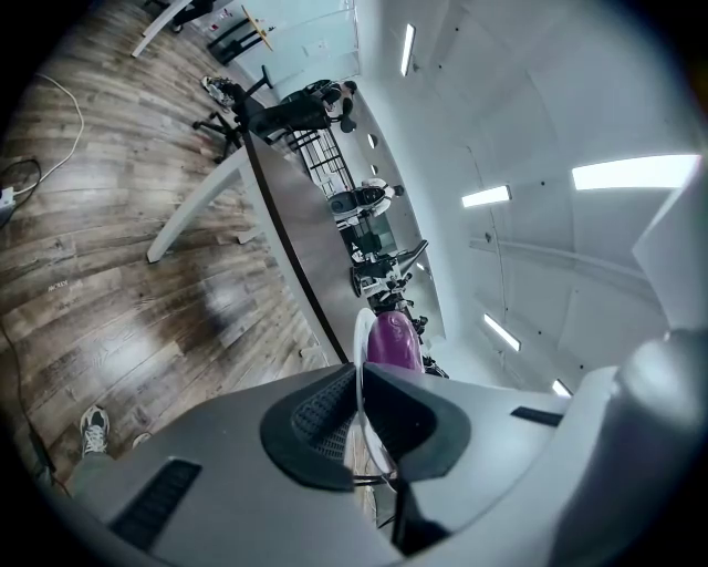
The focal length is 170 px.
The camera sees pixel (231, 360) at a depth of 0.79m.
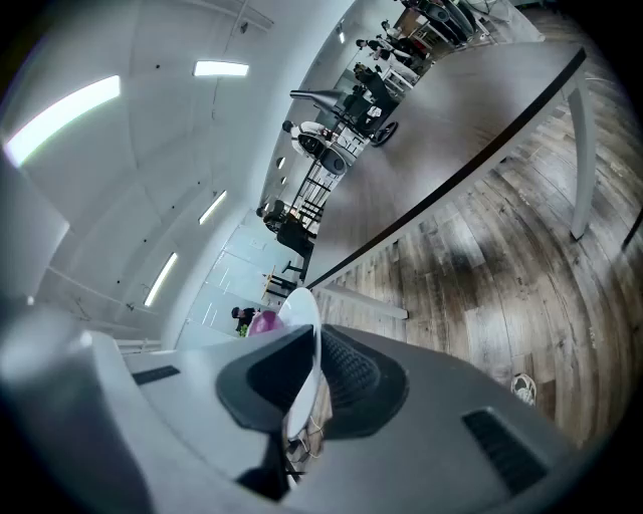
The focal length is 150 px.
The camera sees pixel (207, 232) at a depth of 4.19m.
